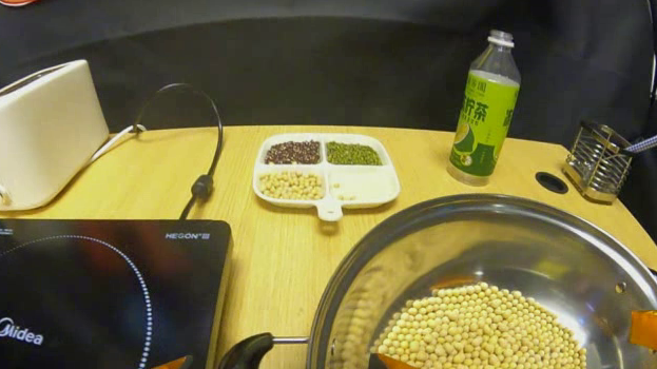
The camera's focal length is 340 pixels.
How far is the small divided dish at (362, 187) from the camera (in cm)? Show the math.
Actual size ≈ 15.5 cm
Edge pixels: (252, 177), (398, 177)
Apparent size = 398 − 252 = 146 px
Distance = focal length × actual size / apparent size = 340 × 15.5 / 146 = 36.1 cm
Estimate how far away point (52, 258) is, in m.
0.206
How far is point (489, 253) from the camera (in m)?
0.221
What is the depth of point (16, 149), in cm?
26.7
